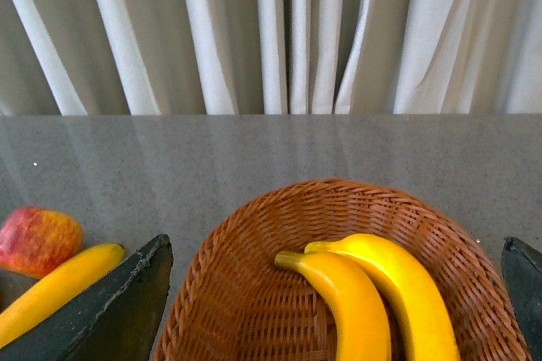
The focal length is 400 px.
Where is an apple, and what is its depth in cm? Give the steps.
Location: (38, 238)
Opposite edges: (29, 275), (47, 210)
Span in pixels = sqrt((47 - 29)^2 + (275 - 210)^2) = 67 px
Actual span: about 5.9 cm
Distance = focal length * actual span / span in pixels = 400 * 5.9 / 67 = 35.2 cm
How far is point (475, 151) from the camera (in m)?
0.564
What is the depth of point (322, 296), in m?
0.324
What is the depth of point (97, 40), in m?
0.630
